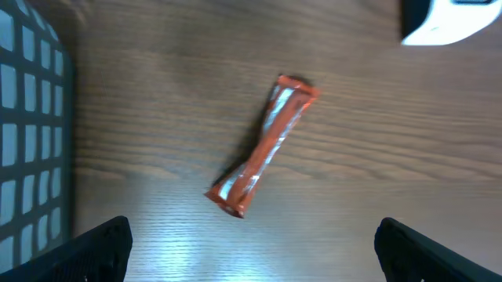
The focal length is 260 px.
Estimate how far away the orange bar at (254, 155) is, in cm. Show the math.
Actual size: about 17.2 cm
Endpoints: (222, 208), (301, 81)
Size in the image = sqrt((301 - 222)^2 + (208 - 81)^2) = 150 px
Distance from the camera = focal length * actual size / size in the image = 260 * 17.2 / 150 = 29.8 cm
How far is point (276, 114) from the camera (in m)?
0.285
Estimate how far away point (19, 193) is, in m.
0.171
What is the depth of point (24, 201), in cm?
17.7
